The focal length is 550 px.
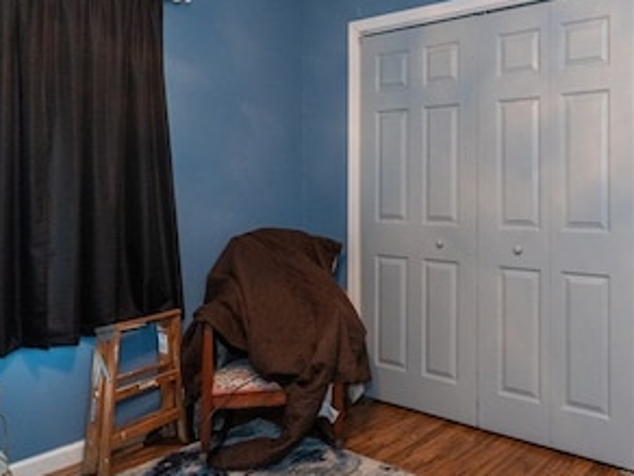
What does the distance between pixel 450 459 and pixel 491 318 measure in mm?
650

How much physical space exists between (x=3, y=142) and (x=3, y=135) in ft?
0.08

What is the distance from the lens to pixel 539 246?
7.60ft

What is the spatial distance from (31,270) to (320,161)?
149 cm

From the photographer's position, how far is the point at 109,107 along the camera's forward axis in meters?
2.61

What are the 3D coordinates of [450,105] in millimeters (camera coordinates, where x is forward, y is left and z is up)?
(2619, -675, 663)

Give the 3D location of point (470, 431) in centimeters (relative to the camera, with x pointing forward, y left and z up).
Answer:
(264, -77, -95)

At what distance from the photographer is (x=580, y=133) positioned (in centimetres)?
213

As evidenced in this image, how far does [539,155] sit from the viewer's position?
2279mm

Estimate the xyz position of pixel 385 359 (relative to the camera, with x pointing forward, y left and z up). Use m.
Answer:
(3.05, -0.41, -0.66)

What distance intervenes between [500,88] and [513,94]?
0.26 feet

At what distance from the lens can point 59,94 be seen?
2.50 meters

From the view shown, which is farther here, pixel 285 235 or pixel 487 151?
pixel 285 235

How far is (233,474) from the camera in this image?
242cm

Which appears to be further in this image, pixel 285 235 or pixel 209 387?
pixel 285 235

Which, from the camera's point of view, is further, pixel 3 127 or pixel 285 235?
pixel 285 235

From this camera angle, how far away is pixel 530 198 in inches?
91.6

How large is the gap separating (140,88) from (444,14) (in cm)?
144

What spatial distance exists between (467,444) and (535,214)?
112 centimetres

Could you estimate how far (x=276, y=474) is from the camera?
2392 millimetres

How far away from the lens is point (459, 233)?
2637 millimetres
